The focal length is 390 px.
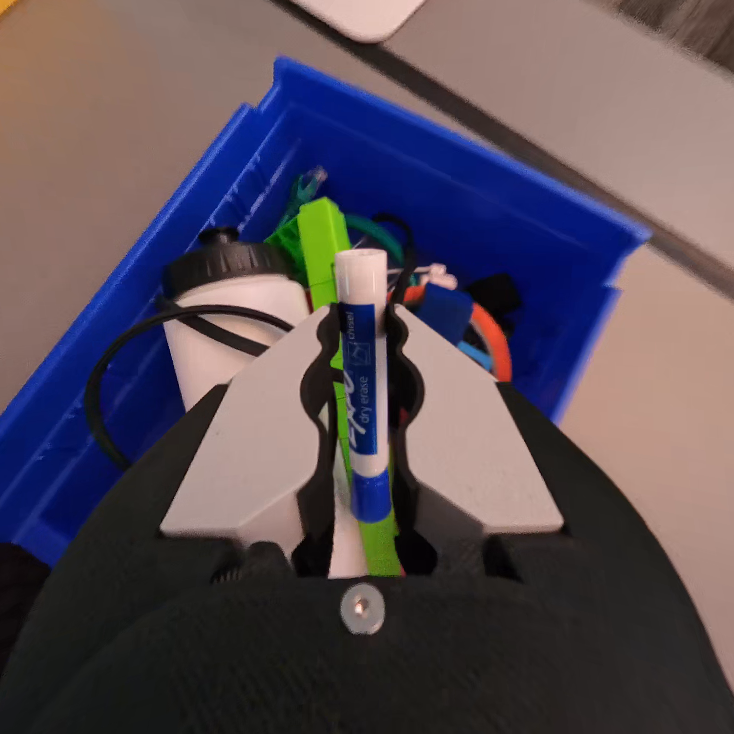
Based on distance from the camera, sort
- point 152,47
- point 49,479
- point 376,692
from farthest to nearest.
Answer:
1. point 152,47
2. point 49,479
3. point 376,692

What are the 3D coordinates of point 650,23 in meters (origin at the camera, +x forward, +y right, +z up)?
(1.148, 0.905, 1.101)

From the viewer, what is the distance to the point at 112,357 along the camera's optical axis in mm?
181

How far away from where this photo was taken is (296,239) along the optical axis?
0.233m

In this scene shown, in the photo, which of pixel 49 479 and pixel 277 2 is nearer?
pixel 49 479

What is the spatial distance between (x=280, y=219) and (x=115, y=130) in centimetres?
17.8

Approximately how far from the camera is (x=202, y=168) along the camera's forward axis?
0.187 meters

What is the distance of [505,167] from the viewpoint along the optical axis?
0.614ft

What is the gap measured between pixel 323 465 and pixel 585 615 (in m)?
0.046

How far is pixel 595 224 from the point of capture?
187 mm

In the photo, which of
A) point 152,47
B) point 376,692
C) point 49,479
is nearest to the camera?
point 376,692

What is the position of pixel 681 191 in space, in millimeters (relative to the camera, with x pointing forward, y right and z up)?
(291, 246, 138)

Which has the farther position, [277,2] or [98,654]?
[277,2]

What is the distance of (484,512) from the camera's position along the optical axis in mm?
68

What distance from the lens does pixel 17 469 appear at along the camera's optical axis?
7.41 inches

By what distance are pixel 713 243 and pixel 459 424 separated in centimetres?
33.1

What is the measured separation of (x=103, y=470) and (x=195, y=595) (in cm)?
23.4

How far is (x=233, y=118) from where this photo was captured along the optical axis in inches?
7.48

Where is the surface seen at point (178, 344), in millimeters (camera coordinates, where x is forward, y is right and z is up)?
(179, -87, 11)

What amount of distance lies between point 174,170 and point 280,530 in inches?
12.84

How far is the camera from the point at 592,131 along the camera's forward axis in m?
0.300

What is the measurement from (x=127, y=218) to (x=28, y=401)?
0.183m
